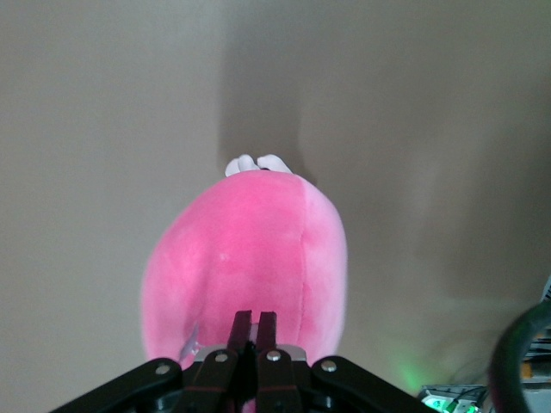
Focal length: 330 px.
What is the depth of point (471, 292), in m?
0.67
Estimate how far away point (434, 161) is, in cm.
55.9
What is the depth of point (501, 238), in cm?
63.5
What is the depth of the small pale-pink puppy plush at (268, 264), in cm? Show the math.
True span ~ 11.0 cm
Endpoints: (146, 269), (346, 262)
Span in pixels = sqrt((346 - 146)**2 + (269 - 262)**2) = 200 px
Distance from the camera = focal length * true span / span in pixels = 330 * 11.0 / 200 = 18.1 cm
